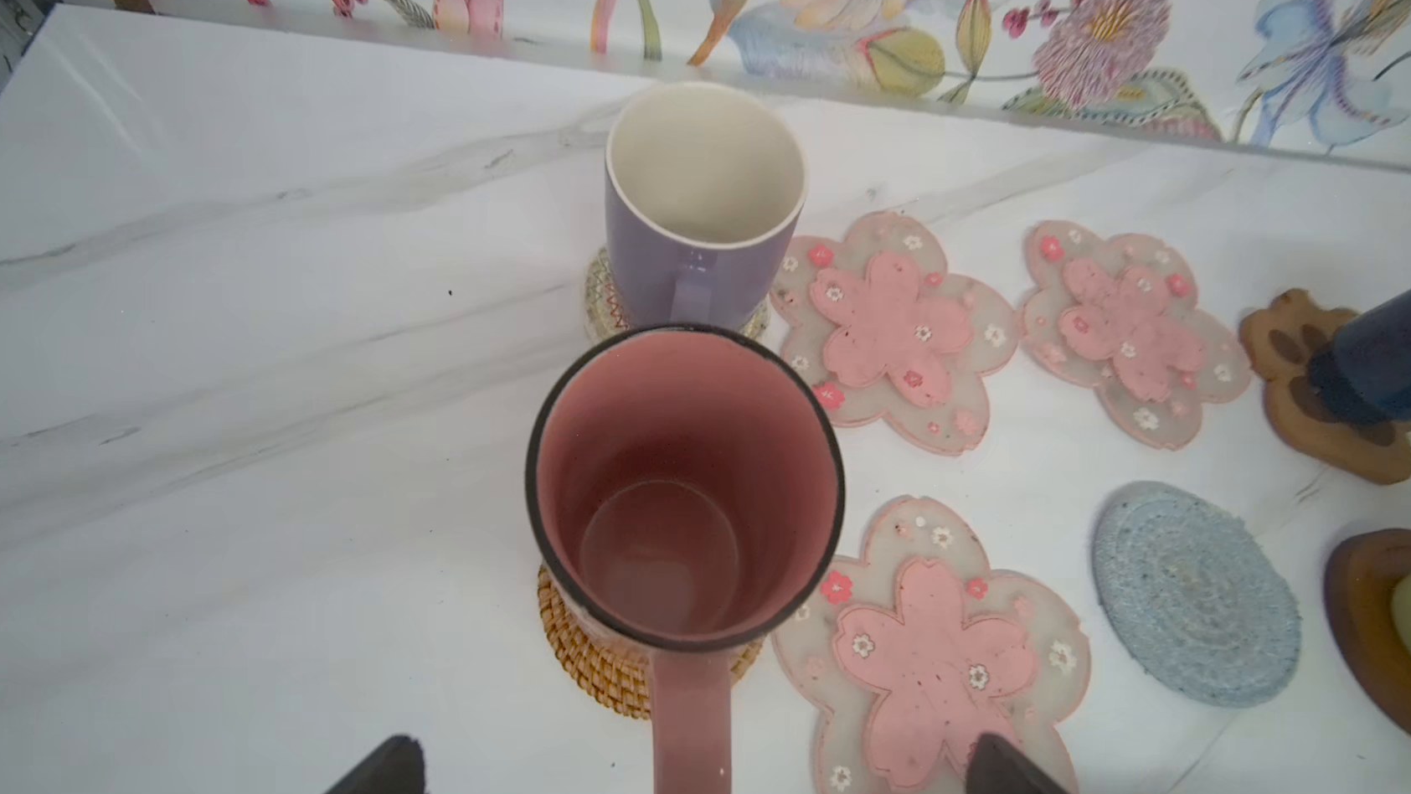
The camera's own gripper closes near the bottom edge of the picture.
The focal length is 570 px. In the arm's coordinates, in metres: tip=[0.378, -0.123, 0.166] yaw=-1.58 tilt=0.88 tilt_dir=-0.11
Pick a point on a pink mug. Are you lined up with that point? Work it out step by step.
Pink mug: at (684, 389)
Where the gripper would land, going straight down: (668, 757)
Offset right in the image ≈ 0.006 m
Offset up in the image ≈ 0.103 m
Image right, in the arm's axes = (cos(yaw), sin(yaw)) = (cos(-1.58), sin(-1.58)) = (-0.009, -1.000)
Image up, in the arm's axes = (-sin(yaw), cos(yaw)) = (1.000, -0.009)
Move = offset right × image right + offset up × image up = 0.006 × (-0.009, -1.000) + 0.103 × (1.000, -0.009) = (0.103, -0.007) m
Goal = tip + move = (0.378, -0.123) + (0.103, -0.007) = (0.481, -0.130) m
Length of the move = √(0.103² + (-0.007)²) = 0.103 m
Lined up (within 0.02 m)? 0.103 ≥ 0.02, so no
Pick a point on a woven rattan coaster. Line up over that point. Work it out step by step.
Woven rattan coaster: at (612, 678)
Where the gripper would land, going straight down: (668, 757)
Offset right in the image ≈ -0.015 m
Offset up in the image ≈ 0.022 m
Image right, in the arm's axes = (cos(yaw), sin(yaw)) = (cos(-1.58), sin(-1.58)) = (-0.009, -1.000)
Image up, in the arm's axes = (-sin(yaw), cos(yaw)) = (1.000, -0.009)
Move = offset right × image right + offset up × image up = -0.015 × (-0.009, -1.000) + 0.022 × (1.000, -0.009) = (0.022, 0.015) m
Goal = tip + move = (0.378, -0.123) + (0.022, 0.015) = (0.400, -0.108) m
Length of the move = √(0.022² + 0.015²) = 0.027 m
Lined up before moving (within 0.02 m)? 0.027 ≥ 0.02, so no
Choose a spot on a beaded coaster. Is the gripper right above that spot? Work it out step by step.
Beaded coaster: at (600, 291)
Where the gripper would land, going straight down: (668, 757)
Offset right in the image ≈ -0.031 m
Offset up in the image ≈ 0.208 m
Image right, in the arm's axes = (cos(yaw), sin(yaw)) = (cos(-1.58), sin(-1.58)) = (-0.009, -1.000)
Image up, in the arm's axes = (-sin(yaw), cos(yaw)) = (1.000, -0.009)
Move = offset right × image right + offset up × image up = -0.031 × (-0.009, -1.000) + 0.208 × (1.000, -0.009) = (0.208, 0.029) m
Goal = tip + move = (0.378, -0.123) + (0.208, 0.029) = (0.586, -0.094) m
Length of the move = √(0.208² + 0.029²) = 0.210 m
Lined up (within 0.02 m)? 0.210 ≥ 0.02, so no
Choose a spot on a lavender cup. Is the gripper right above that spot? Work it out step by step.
Lavender cup: at (707, 176)
Where the gripper would land, going straight down: (668, 757)
Offset right in the image ≈ 0.019 m
Offset up in the image ≈ 0.222 m
Image right, in the arm's axes = (cos(yaw), sin(yaw)) = (cos(-1.58), sin(-1.58)) = (-0.009, -1.000)
Image up, in the arm's axes = (-sin(yaw), cos(yaw)) = (1.000, -0.009)
Move = offset right × image right + offset up × image up = 0.019 × (-0.009, -1.000) + 0.222 × (1.000, -0.009) = (0.222, -0.021) m
Goal = tip + move = (0.378, -0.123) + (0.222, -0.021) = (0.600, -0.144) m
Length of the move = √(0.222² + (-0.021)²) = 0.223 m
Lined up (within 0.02 m)? 0.223 ≥ 0.02, so no
